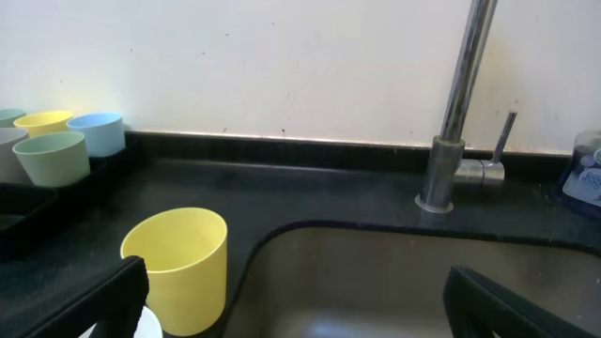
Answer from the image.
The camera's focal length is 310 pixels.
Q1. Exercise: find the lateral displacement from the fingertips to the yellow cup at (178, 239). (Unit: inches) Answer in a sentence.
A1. In the left-right direction, the yellow cup at (178, 239) is displaced from the claw by 4.2 inches to the left.

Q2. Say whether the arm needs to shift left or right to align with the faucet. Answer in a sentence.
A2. To bring the tool in line with the faucet, nudge it right.

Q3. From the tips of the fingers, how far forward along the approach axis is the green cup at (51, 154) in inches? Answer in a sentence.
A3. Looking down the gripper's axis, the fingertips are behind the green cup at (51, 154) by 10.0 inches.

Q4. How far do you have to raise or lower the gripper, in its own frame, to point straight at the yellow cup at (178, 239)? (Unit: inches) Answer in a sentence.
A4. For the arm to point straight at the yellow cup at (178, 239), its up/down shift in the gripper frame is 4.1 inches down.

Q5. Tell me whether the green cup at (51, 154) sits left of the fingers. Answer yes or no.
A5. Yes

